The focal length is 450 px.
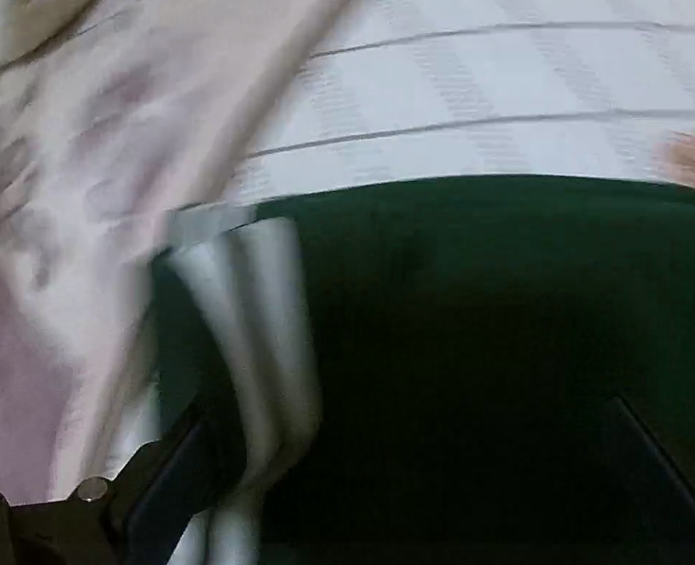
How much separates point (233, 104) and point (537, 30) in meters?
0.157

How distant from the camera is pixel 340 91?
0.192 m

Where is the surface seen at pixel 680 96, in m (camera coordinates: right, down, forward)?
(0.136, -0.078, 0.136)

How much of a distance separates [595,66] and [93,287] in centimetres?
29.9

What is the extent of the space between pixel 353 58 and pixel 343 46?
0.011 m

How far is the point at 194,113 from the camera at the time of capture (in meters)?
0.234

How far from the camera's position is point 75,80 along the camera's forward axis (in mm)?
303

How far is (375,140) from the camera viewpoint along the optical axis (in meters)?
0.182

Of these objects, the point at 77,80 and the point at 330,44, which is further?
the point at 77,80

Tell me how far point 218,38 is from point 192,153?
0.080m

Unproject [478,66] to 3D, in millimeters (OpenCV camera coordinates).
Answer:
(54, -93, 169)

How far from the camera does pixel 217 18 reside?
244 millimetres

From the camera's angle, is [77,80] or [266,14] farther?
[77,80]

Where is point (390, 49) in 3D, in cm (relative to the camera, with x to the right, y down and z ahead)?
(1.7, -10.8, 18.6)

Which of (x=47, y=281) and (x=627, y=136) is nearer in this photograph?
(x=627, y=136)

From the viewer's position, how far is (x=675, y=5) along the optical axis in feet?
0.453

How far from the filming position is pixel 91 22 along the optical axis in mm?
316

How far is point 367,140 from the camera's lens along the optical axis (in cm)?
18.3

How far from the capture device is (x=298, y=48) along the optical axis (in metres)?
0.210

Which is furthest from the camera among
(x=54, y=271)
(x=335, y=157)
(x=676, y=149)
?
(x=54, y=271)

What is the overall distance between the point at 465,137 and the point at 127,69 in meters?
0.256

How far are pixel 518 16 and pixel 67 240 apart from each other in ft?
1.010

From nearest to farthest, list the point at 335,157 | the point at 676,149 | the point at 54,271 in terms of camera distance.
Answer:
the point at 676,149 → the point at 335,157 → the point at 54,271
